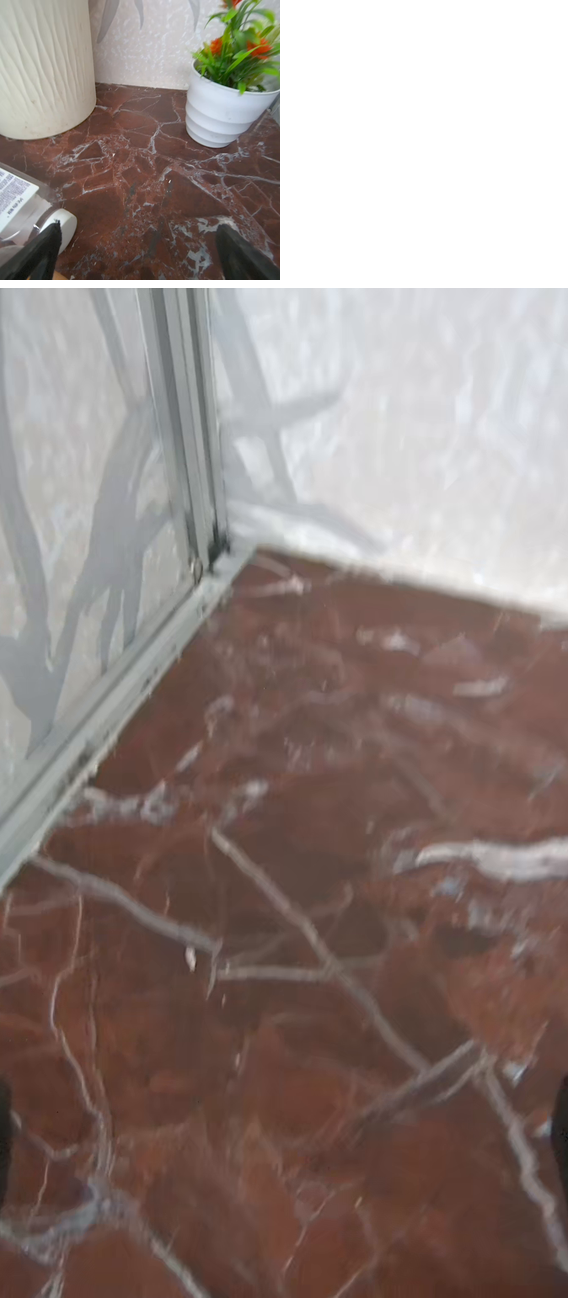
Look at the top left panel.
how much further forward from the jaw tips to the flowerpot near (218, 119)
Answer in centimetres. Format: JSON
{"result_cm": 16.1}

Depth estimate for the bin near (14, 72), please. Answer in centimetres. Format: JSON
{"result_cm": 21.0}

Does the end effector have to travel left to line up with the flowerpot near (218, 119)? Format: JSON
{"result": false}

